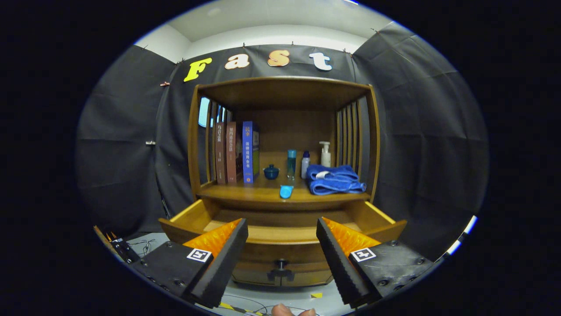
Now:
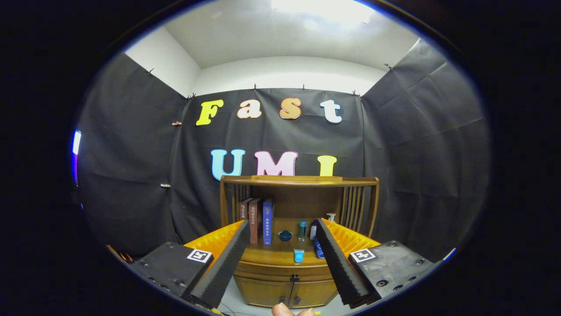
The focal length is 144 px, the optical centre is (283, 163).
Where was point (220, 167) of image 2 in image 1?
[206, 114]
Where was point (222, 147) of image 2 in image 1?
[208, 96]
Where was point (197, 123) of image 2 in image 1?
[185, 79]
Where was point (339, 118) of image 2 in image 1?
[329, 67]
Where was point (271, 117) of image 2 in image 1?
[259, 66]
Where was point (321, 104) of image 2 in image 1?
[310, 55]
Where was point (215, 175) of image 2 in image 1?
[201, 123]
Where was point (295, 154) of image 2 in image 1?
hidden
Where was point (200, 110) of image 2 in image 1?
[188, 69]
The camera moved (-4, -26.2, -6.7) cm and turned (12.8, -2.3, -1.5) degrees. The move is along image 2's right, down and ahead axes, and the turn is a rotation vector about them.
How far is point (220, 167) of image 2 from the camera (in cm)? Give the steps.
Same point in image 1: (206, 114)
Lens distortion: too large to triangulate
Estimated depth ≈ 111.8 cm
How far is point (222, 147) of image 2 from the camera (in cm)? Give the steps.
Same point in image 1: (208, 96)
Lens distortion: too large to triangulate
Estimated depth ≈ 115.2 cm
